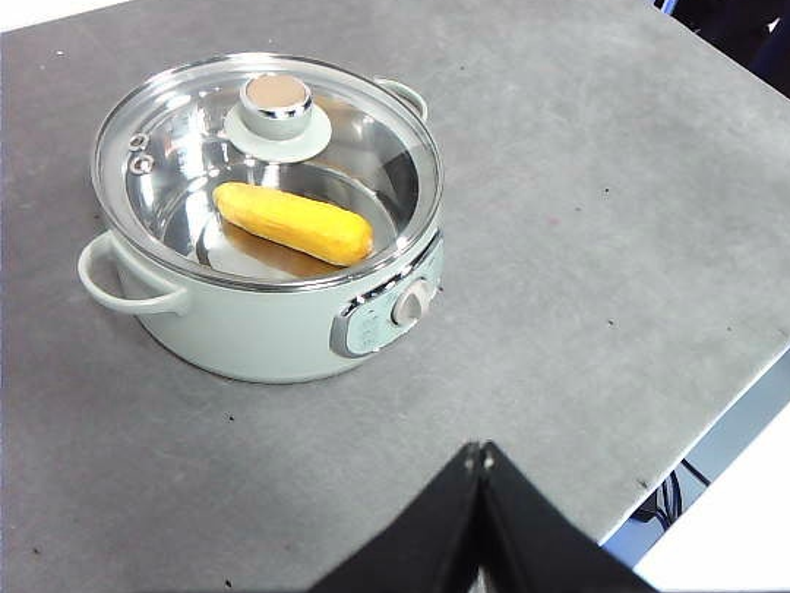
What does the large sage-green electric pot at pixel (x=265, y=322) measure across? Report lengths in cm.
23.2 cm
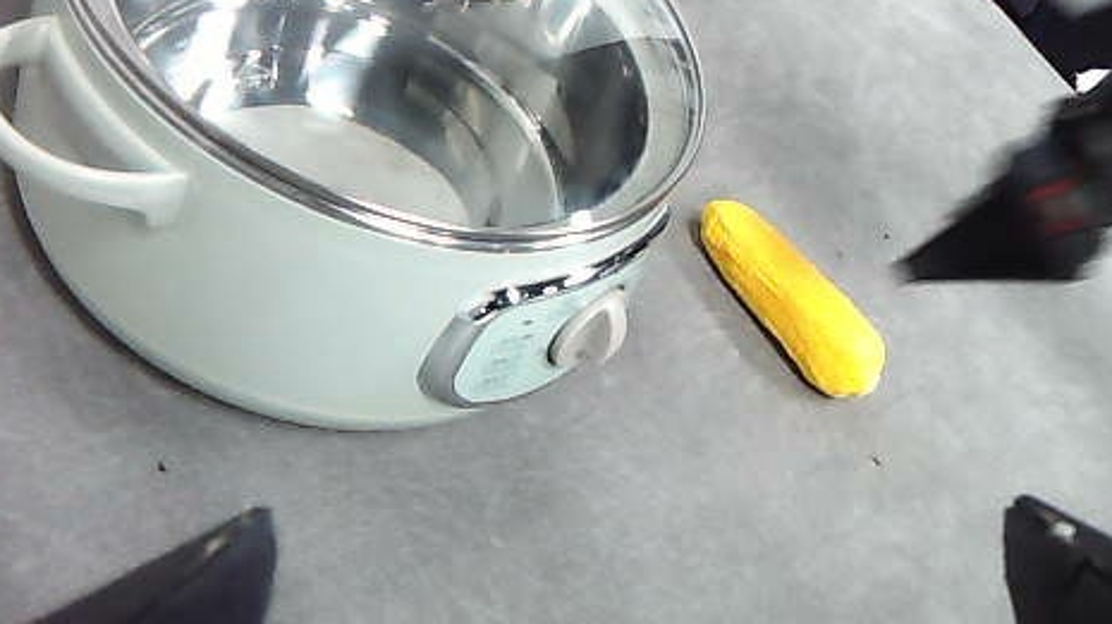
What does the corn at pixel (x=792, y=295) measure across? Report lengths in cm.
4.4 cm
